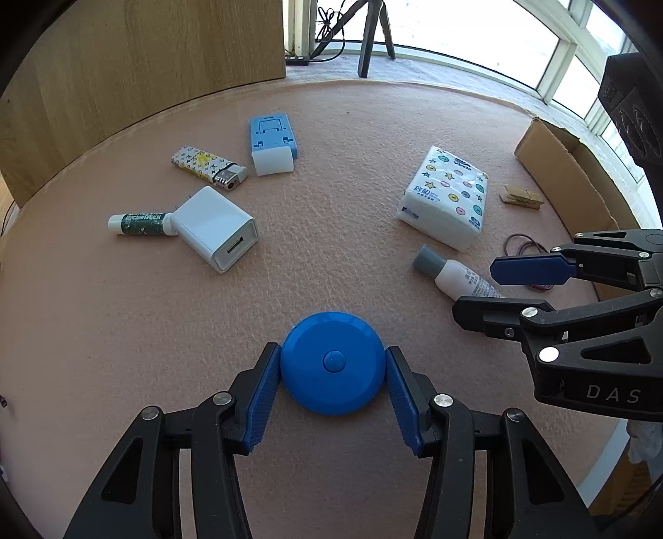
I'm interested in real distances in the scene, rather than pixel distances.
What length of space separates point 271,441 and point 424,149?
0.841ft

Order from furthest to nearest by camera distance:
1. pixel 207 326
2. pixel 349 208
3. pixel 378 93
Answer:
pixel 378 93 → pixel 349 208 → pixel 207 326

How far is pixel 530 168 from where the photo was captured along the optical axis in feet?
0.705

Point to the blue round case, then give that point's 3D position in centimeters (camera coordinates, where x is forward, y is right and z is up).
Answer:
(332, 368), at (11.0, 0.0, -3.8)

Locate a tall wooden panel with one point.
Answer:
[145,62]

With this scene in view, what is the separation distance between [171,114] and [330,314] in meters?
0.335

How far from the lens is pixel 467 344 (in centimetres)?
13.3

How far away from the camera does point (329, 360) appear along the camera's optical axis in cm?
11.1

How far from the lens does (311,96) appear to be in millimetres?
241

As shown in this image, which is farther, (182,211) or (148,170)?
(148,170)

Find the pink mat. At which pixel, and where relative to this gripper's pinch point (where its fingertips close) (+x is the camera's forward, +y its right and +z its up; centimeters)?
[331,248], offset (2.3, -0.1, 5.6)

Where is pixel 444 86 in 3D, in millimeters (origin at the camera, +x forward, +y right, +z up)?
(302, 185, 327)

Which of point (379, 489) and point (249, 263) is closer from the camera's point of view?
point (379, 489)

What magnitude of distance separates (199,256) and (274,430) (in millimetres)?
112

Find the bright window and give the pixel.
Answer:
[476,32]

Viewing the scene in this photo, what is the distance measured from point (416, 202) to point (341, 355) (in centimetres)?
10.0

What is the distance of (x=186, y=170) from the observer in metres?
0.175

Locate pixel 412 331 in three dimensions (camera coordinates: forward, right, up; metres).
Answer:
(0.135, 0.044, -0.027)

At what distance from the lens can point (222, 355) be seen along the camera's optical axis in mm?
122

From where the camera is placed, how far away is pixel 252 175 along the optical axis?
0.177 metres

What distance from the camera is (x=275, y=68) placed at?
0.841 feet
